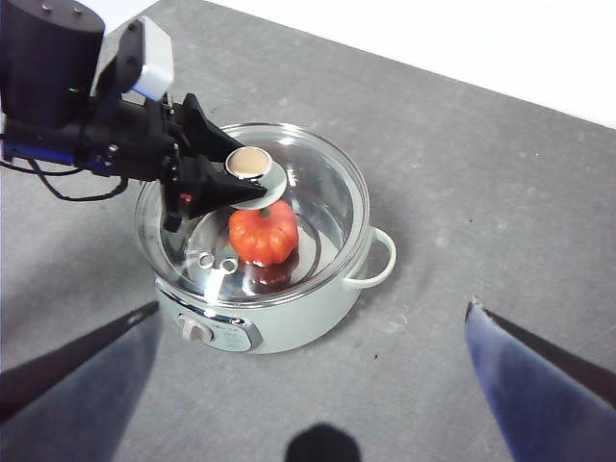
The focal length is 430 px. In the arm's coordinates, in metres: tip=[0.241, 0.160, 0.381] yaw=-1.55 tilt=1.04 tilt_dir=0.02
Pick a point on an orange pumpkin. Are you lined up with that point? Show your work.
Orange pumpkin: at (262, 236)
Going straight down, the gripper lands: below the picture
Error right in the picture ≈ -0.052 m
Error up in the picture ≈ 0.219 m
Picture right, in the arm's axes = (cos(yaw), sin(yaw)) = (cos(-1.55), sin(-1.55)) = (0.021, -1.000)
Picture up, in the arm's axes = (-sin(yaw), cos(yaw)) = (1.000, 0.021)
Move = error right * picture right + error up * picture up = -0.052 * (0.021, -1.000) + 0.219 * (1.000, 0.021) = (0.218, 0.057) m
Goal = tip + move = (0.241, 0.160) + (0.218, 0.057) = (0.459, 0.217) m
Distance to move = sqrt(0.218^2 + 0.057^2) = 0.225 m
Lined up (within 0.02 m)? 0.225 >= 0.02, so no
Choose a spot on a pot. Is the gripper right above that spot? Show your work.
Pot: at (308, 319)
Going straight down, the gripper lands: below the picture
Error right in the picture ≈ -0.001 m
Error up in the picture ≈ 0.135 m
Picture right, in the arm's axes = (cos(yaw), sin(yaw)) = (cos(-1.55), sin(-1.55)) = (0.021, -1.000)
Picture up, in the arm's axes = (-sin(yaw), cos(yaw)) = (1.000, 0.021)
Move = error right * picture right + error up * picture up = -0.001 * (0.021, -1.000) + 0.135 * (1.000, 0.021) = (0.135, 0.004) m
Goal = tip + move = (0.241, 0.160) + (0.135, 0.004) = (0.376, 0.164) m
Distance to move = sqrt(0.135^2 + 0.004^2) = 0.135 m
Lined up (within 0.02 m)? 0.135 >= 0.02, so no
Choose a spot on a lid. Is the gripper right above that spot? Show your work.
Lid: at (327, 184)
Going straight down, the gripper lands: below the picture
Error right in the picture ≈ 0.018 m
Error up in the picture ≈ 0.304 m
Picture right, in the arm's axes = (cos(yaw), sin(yaw)) = (cos(-1.55), sin(-1.55)) = (0.021, -1.000)
Picture up, in the arm's axes = (-sin(yaw), cos(yaw)) = (1.000, 0.021)
Move = error right * picture right + error up * picture up = 0.018 * (0.021, -1.000) + 0.304 * (1.000, 0.021) = (0.304, -0.012) m
Goal = tip + move = (0.241, 0.160) + (0.304, -0.012) = (0.545, 0.148) m
Distance to move = sqrt(0.304^2 + (-0.012)^2) = 0.304 m
Lined up (within 0.02 m)? 0.304 >= 0.02, so no
